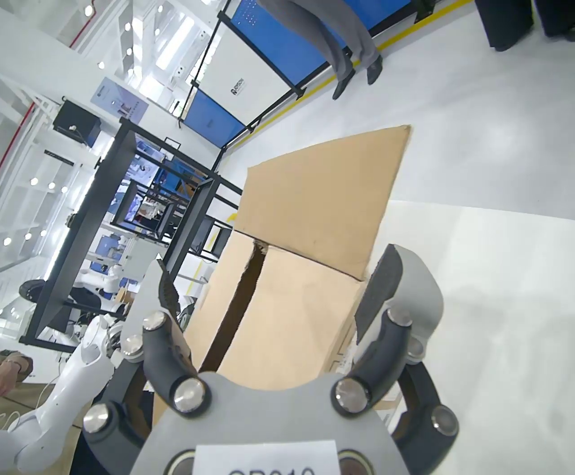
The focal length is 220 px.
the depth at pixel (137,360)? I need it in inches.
~2.8 in
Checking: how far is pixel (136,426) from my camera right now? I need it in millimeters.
~62 mm
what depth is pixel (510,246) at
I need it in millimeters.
~214 mm
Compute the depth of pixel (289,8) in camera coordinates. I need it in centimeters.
~131.2 cm
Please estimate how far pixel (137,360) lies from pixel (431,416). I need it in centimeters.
~9.5 cm
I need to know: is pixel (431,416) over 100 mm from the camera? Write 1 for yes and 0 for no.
0
